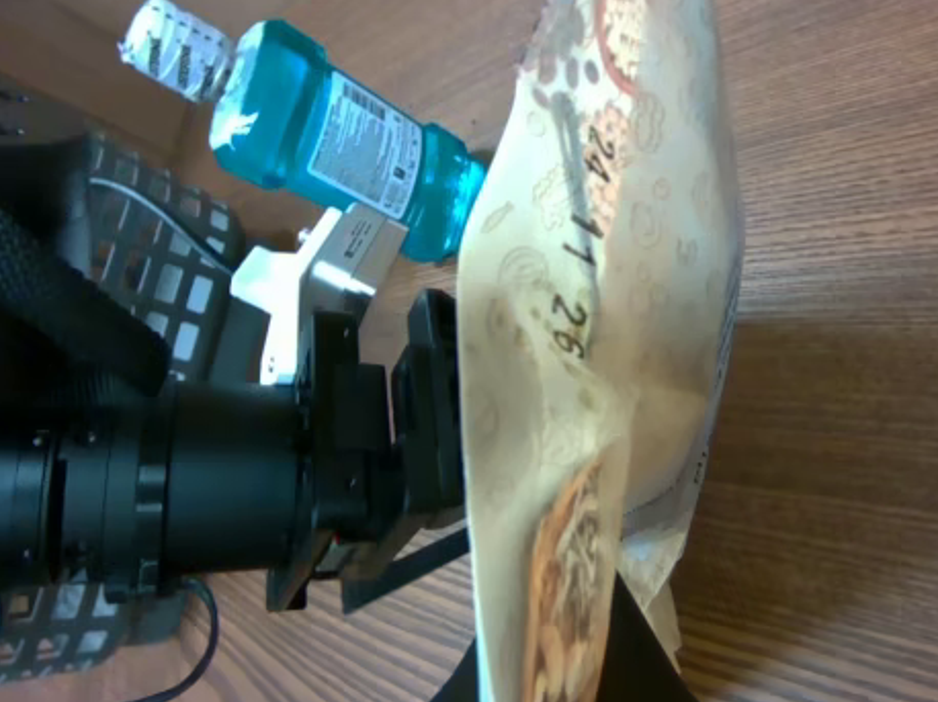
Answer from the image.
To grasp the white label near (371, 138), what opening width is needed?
Probably around 5.1 cm.
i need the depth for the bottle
It's 30.9 cm away.
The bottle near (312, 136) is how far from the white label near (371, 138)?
roughly 3.2 cm
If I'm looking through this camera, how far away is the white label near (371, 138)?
33.2 cm, roughly.
